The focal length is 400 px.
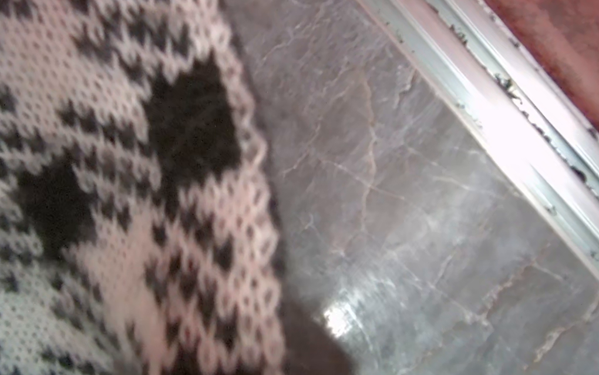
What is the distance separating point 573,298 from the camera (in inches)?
7.18

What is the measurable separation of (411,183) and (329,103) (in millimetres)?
41

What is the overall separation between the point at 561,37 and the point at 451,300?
0.11 metres

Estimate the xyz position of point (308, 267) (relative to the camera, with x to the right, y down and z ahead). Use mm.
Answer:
(1, 27, 154)

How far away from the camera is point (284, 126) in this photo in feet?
0.49

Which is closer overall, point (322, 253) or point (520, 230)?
point (322, 253)

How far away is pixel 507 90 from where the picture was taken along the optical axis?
7.27 inches

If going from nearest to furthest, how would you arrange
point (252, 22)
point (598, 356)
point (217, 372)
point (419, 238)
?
point (217, 372)
point (252, 22)
point (419, 238)
point (598, 356)

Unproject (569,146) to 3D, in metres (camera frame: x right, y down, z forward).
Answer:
(0.104, -0.016, 0.196)

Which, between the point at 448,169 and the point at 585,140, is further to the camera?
the point at 585,140

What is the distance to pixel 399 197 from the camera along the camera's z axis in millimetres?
162

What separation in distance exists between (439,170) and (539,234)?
44mm

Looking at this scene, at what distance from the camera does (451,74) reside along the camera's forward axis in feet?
0.56

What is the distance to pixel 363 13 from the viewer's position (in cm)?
15.5

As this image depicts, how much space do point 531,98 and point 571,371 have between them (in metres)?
0.10

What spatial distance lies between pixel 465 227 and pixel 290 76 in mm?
83

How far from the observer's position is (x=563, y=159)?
7.54 inches

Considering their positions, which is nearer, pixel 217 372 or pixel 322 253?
pixel 217 372

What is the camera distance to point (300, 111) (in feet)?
0.49

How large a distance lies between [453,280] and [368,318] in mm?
34

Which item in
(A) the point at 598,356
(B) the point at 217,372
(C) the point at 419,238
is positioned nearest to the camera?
(B) the point at 217,372

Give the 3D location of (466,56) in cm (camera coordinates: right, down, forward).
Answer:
(6.1, -4.8, 17.7)

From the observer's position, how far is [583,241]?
0.608 feet
